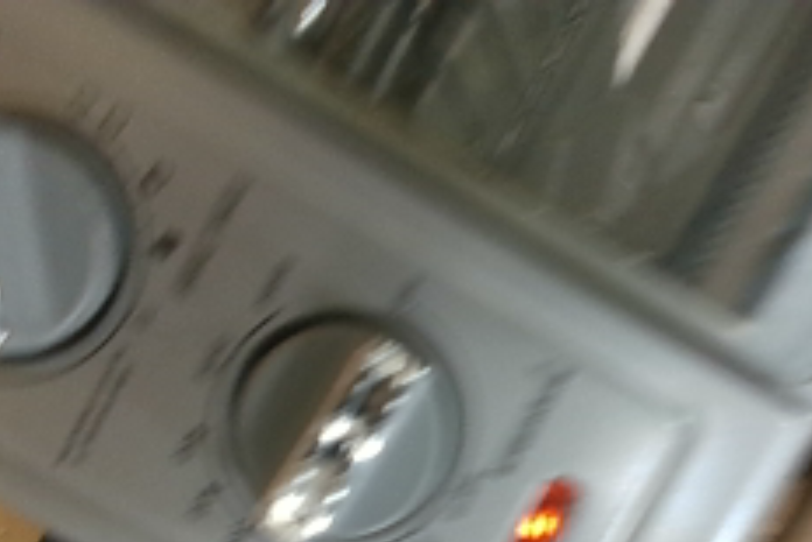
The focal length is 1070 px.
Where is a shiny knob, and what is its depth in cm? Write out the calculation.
Pixel: (19, 211)
Opposite edges: (20, 358), (21, 117)
Span in pixels = √((21 − 20)² + (358 − 117)²) = 241 px
Physical span ≈ 3.8 cm
Distance from the camera = focal length × physical span ÷ span in pixels = 1070 × 3.8 ÷ 241 = 16.9 cm
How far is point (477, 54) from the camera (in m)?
0.19
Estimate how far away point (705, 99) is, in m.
0.19
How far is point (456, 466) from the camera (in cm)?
18.1
